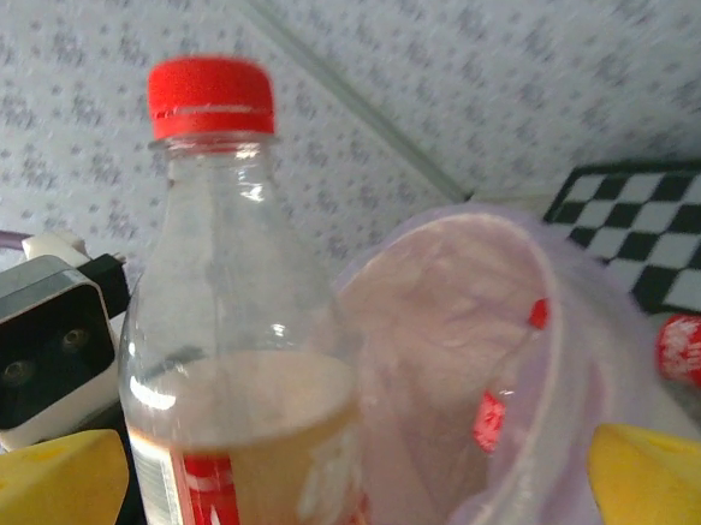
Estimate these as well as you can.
Q: What's farther from the viewpoint: point <445, 192> or point <483, 60>?
A: point <445, 192>
Q: distance between point <514, 161> and point <483, 60> in inches? Leave out the unit.
A: 8.4
Q: how much further back is point <514, 161> compared to point <178, 363>
(Unit: inches) Leave out the unit.
A: 27.0
Q: Between point <83, 25> and point <136, 386>, which is further from where the shot was taken?
A: point <83, 25>
Q: Under 13 inches from the camera, point <106, 165>? Write 1 for yes and 0 for no.
A: 0
Q: Compute the norm of the vector from point <445, 192> to point <83, 25>. (Unit: inches) Leave out the unit.
A: 26.8
Q: Measure how far point <136, 386> and point <178, 363> are from each other. (Unit: inches) Leave out the unit.
A: 0.5
